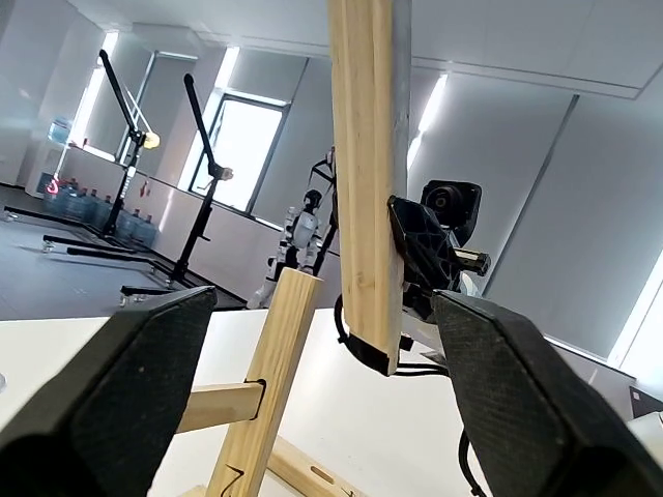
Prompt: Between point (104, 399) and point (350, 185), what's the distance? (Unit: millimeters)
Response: 136 millimeters

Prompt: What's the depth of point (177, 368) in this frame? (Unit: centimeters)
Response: 7.7 centimeters

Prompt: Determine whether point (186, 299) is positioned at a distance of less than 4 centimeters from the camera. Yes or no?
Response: no

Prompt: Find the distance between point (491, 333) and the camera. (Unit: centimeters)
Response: 6.7 centimeters

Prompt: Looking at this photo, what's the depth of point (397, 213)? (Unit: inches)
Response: 6.3 inches

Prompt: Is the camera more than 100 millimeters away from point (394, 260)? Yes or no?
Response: yes

